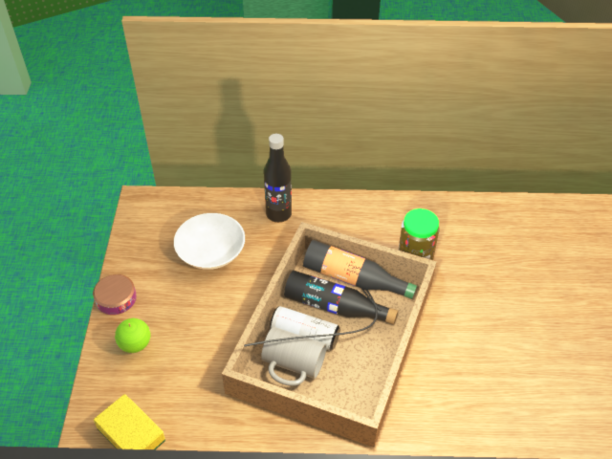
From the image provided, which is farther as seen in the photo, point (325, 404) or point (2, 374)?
point (2, 374)

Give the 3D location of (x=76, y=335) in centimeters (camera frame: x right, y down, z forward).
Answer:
(-77.2, 35.6, 261.7)

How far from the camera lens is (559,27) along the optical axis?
1843 millimetres

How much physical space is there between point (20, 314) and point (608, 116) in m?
1.98

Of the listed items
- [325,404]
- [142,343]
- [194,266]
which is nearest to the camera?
[325,404]

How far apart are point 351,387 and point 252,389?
0.20 m

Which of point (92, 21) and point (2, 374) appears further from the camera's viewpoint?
point (92, 21)

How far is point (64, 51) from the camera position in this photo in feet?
11.96

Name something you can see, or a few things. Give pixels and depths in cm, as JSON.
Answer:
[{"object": "sponge", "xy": [128, 426], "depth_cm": 140.1}]

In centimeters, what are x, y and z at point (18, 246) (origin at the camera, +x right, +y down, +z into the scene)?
(-106.2, 6.2, 287.0)

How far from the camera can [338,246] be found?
1.66 m

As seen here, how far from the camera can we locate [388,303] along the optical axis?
162.0 cm

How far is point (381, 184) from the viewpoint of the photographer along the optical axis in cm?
225.8

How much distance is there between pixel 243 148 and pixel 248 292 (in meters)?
0.63

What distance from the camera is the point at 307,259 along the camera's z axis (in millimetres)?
1577

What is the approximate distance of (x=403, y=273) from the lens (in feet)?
5.42

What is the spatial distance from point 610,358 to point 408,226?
475 millimetres

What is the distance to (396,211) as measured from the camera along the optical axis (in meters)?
1.79
